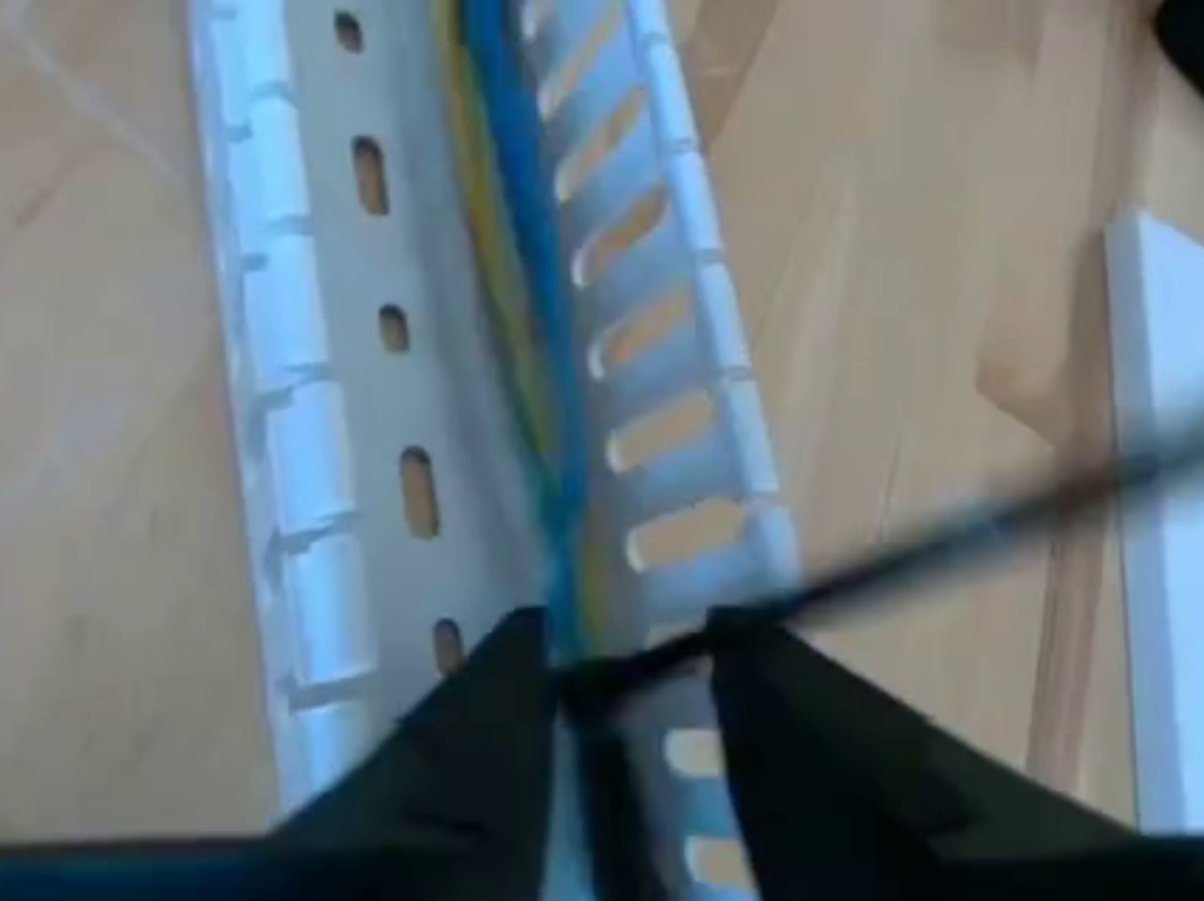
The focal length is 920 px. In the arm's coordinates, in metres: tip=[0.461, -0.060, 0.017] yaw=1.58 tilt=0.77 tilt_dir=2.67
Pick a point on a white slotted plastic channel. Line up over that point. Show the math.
White slotted plastic channel: pixel (343, 266)
Where the gripper would land: (604, 669)
Error right in the image: about -0.037 m
Error up in the image: about 0.052 m
Image right, in the arm's axes = (cos(yaw), sin(yaw)) = (cos(1.58), sin(1.58)) = (-0.009, 1.000)
Image up, in the arm's axes = (-sin(yaw), cos(yaw)) = (-1.000, -0.009)
Move = error right * image right + error up * image up = -0.037 * (-0.009, 1.000) + 0.052 * (-1.000, -0.009) = (-0.052, -0.037) m
Target = tip + move = (0.461, -0.060) + (-0.052, -0.037) = (0.409, -0.097) m
Distance to move = sqrt((-0.052)^2 + (-0.037)^2) = 0.064 m
Lined up already (within 0.02 m)? 0.064 >= 0.02, so no
